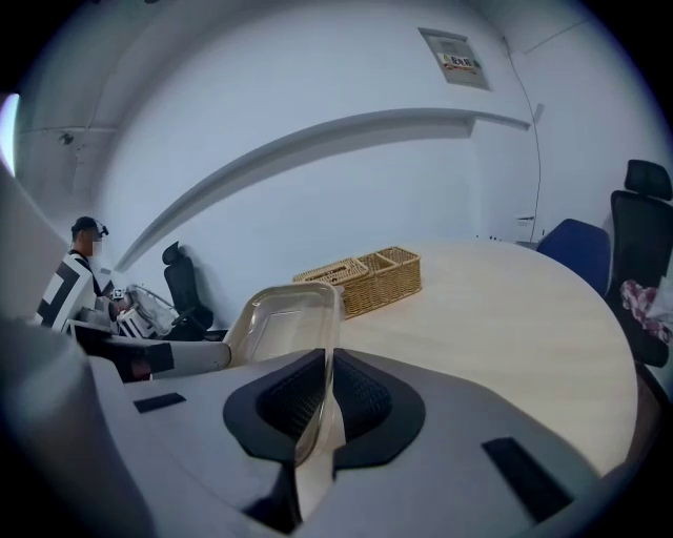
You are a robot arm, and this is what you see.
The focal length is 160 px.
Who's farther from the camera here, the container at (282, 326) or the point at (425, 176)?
The point at (425, 176) is further.
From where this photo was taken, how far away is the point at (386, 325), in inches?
The camera is 11.7 inches from the point at (386, 325).
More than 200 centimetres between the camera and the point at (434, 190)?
no
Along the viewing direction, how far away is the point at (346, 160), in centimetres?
Approximately 87.6 centimetres.
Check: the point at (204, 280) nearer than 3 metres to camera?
yes
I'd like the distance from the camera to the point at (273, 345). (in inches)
Estimated at 5.4 inches.
